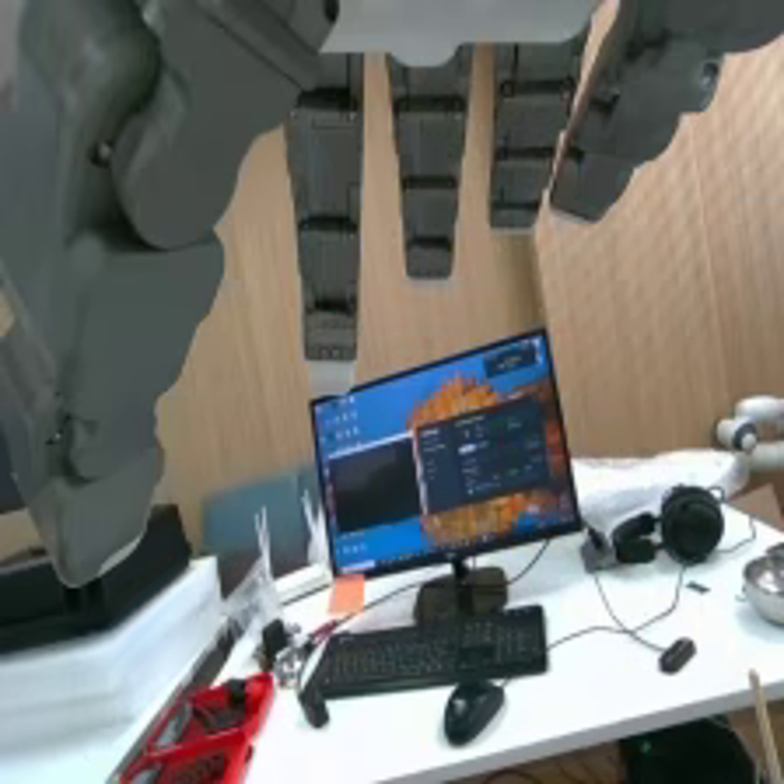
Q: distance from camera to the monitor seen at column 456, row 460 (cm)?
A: Around 105.3 centimeters.
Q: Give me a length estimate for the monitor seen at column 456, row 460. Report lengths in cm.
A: Probably 54.1 centimeters.
